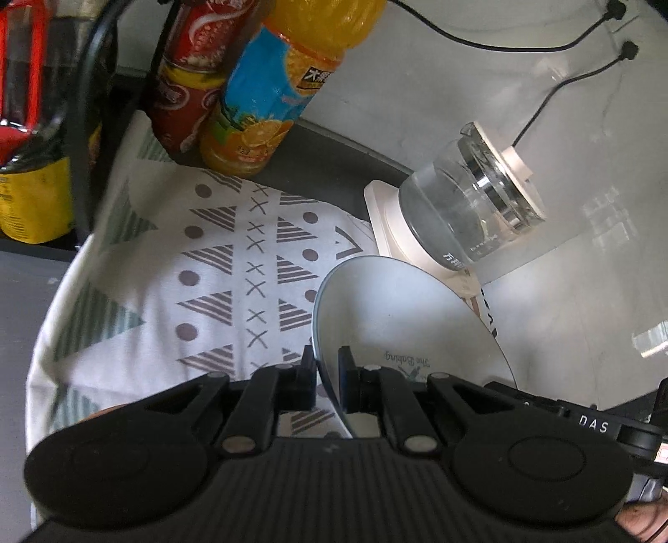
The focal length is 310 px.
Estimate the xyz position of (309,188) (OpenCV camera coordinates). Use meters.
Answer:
(-0.023, -0.111, 0.371)

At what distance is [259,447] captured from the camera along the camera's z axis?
58 mm

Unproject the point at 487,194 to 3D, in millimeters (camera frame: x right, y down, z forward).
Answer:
(174, -92, 302)

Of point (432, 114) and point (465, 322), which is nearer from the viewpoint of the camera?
point (465, 322)

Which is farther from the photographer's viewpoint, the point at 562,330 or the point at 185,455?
the point at 562,330

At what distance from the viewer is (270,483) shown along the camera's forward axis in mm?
47

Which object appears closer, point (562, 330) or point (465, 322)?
point (465, 322)

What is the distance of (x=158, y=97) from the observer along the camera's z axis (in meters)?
0.22

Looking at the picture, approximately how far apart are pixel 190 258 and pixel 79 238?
10.5 cm

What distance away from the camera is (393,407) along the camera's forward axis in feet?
0.25

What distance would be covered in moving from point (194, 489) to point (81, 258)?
0.619 feet

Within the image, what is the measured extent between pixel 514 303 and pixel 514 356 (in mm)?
197

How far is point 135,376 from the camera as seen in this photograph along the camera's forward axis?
18.4cm

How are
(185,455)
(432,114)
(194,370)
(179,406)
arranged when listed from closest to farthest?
(185,455), (179,406), (194,370), (432,114)

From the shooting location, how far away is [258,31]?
19.2 centimetres

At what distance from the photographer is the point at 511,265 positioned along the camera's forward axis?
0.95 meters

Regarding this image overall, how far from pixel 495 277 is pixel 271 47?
1.10 m

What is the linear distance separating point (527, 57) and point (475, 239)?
0.27 meters

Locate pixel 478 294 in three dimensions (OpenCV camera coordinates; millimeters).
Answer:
(276, 29, 528)

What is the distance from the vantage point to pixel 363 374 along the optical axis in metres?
0.11

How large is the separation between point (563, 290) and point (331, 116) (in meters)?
0.96

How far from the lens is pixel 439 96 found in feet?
1.12

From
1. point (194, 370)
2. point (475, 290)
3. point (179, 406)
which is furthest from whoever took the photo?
point (475, 290)
